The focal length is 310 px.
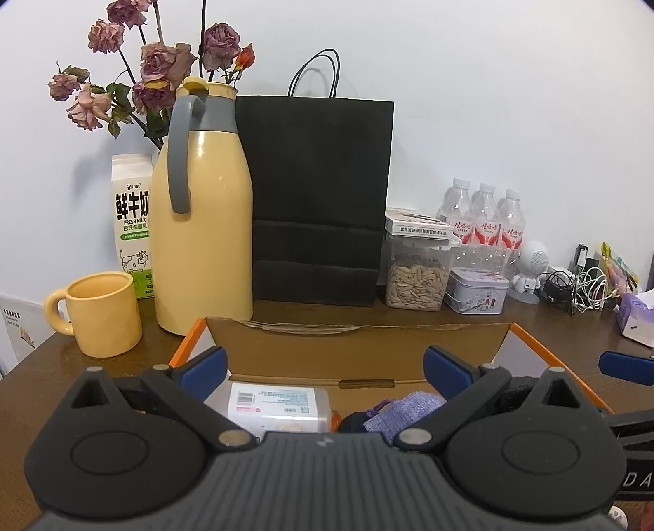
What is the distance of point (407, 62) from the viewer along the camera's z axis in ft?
1.602

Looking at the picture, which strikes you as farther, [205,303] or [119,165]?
[119,165]

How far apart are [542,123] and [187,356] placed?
774 mm

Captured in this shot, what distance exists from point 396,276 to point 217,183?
30.1 centimetres

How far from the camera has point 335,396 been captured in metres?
0.279

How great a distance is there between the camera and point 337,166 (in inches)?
17.40

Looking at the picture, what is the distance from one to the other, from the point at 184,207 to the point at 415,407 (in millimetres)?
282

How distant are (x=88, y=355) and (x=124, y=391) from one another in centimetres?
30.1

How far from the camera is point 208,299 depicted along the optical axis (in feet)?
1.133

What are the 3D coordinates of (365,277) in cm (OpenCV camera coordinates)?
(6.1, 1.9, 48.0)

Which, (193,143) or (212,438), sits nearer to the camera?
(212,438)

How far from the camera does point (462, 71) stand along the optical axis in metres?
0.490

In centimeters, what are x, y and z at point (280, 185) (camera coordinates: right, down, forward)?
(-7.1, -12.3, 45.5)

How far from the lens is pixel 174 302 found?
33.8 centimetres

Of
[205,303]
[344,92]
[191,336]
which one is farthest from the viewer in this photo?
[344,92]

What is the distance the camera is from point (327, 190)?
0.452m

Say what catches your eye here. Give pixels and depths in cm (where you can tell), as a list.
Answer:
- lilac knitted cloth (403, 408): 17.4 cm
- dark pouch (354, 422): 20.7 cm
- tissue pack (636, 322)
- yellow thermos jug (203, 216): 31.6 cm
- cardboard box (361, 347): 28.7 cm
- worktop (555, 322): 46.2 cm

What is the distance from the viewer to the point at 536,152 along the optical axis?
537mm
